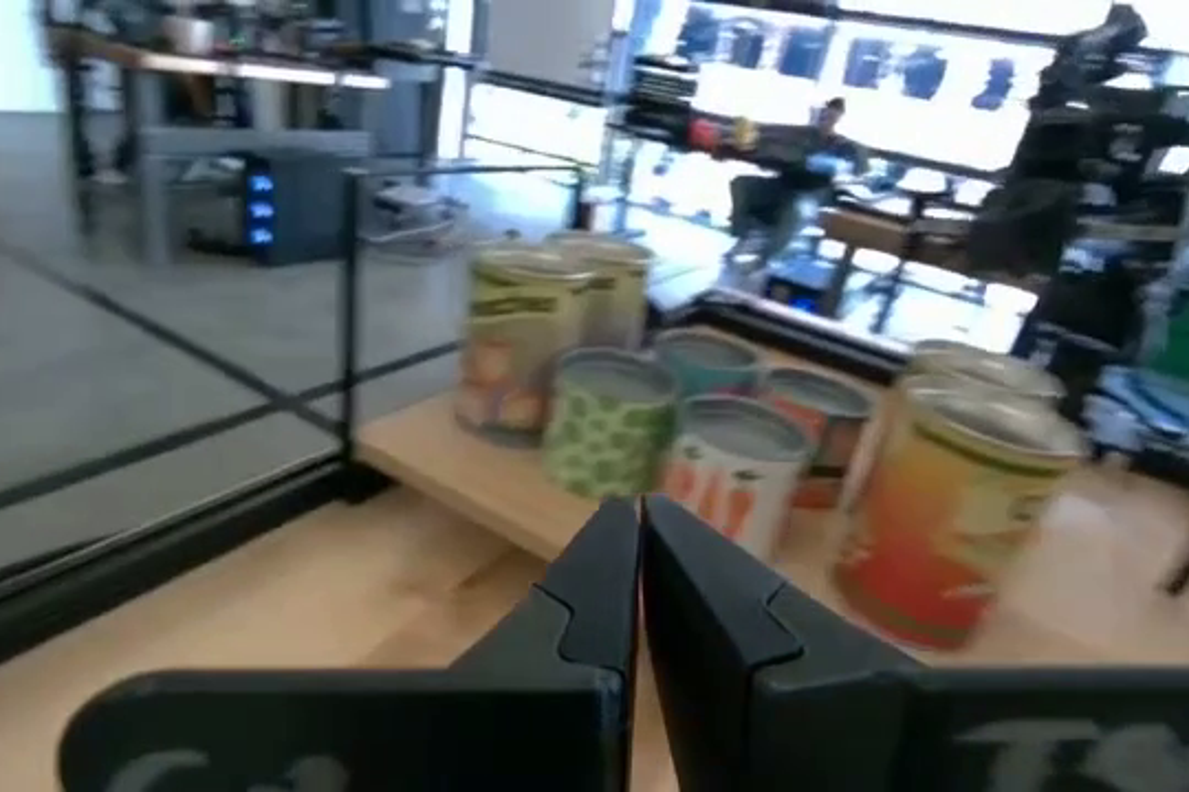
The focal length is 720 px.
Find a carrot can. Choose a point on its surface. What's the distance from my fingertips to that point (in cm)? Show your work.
Where the fingertips would meet: pixel (636, 527), depth ≈ 11.0 cm
Carrot can: pixel (743, 449), depth ≈ 32.3 cm
Ahead = object depth - fingertip depth = 32.3 - 11.0 = 21.3 cm
Right of the fingertips ≈ 6.8 cm
Down from the fingertips ≈ 0.2 cm
Distance = sqrt(ahead^2 + right^2 + down^2) = sqrt(21.3^2 + 6.8^2 + 0.2^2) = 22.4 cm
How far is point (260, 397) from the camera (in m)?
2.09
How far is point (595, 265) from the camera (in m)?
0.41
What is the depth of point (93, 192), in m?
3.00
